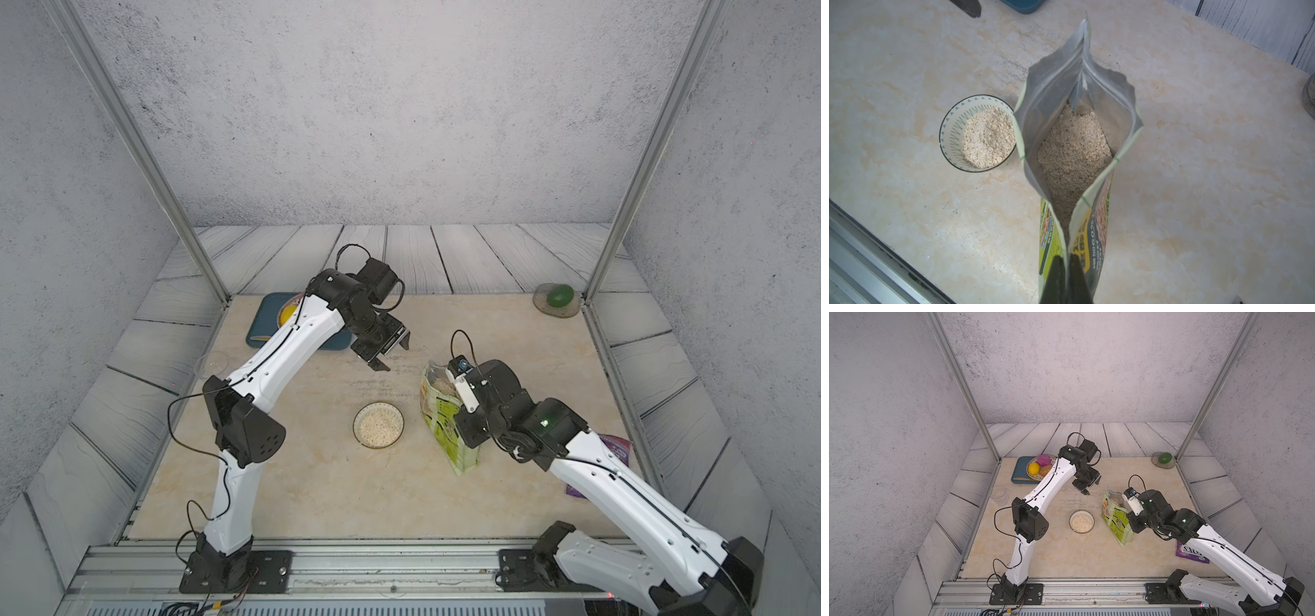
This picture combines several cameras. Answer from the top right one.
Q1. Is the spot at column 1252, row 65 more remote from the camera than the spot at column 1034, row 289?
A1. Yes

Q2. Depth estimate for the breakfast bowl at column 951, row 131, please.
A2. 25.8 cm

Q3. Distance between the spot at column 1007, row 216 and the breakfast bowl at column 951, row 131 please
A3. 15.0 cm

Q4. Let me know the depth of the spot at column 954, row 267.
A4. 26.4 cm

